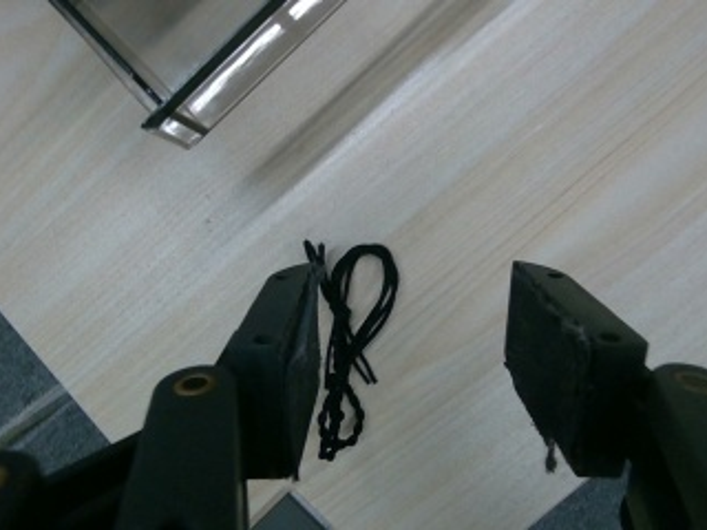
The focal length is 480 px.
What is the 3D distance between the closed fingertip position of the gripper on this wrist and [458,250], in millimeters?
53

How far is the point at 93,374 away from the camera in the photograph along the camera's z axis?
6.72 inches

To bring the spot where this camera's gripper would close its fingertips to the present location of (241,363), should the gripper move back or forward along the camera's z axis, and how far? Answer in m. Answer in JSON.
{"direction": "back", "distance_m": 0.040}

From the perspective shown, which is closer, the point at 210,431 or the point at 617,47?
the point at 210,431

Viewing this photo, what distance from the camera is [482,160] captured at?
0.521 feet

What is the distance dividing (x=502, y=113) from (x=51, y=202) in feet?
0.517

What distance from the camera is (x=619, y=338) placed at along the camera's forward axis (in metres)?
0.069

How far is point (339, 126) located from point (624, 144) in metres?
0.096

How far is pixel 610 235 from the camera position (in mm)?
156

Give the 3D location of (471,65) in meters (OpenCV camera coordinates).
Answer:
(0.040, -0.067, 0.158)

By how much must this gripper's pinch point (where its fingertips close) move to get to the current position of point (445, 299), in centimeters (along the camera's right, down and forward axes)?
(1.6, 0.4, 4.8)

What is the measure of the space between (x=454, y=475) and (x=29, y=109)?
194 millimetres

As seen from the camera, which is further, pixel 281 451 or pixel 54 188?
pixel 54 188

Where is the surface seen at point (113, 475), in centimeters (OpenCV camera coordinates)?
(-3.1, 2.7, 6.3)

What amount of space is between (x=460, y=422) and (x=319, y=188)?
3.67 inches

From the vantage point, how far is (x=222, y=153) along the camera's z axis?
0.544 ft

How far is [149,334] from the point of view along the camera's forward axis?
0.169 meters

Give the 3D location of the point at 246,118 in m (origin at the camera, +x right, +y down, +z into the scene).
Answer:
(-0.036, -0.050, 0.165)

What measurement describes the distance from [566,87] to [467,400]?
111mm

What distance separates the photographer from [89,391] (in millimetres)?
171

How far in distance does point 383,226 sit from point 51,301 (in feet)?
0.389

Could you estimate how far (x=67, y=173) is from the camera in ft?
0.558

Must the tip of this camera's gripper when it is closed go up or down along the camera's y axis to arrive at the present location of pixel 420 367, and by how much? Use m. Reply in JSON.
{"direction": "down", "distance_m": 0.027}

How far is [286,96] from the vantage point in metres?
0.163

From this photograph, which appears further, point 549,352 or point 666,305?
point 666,305
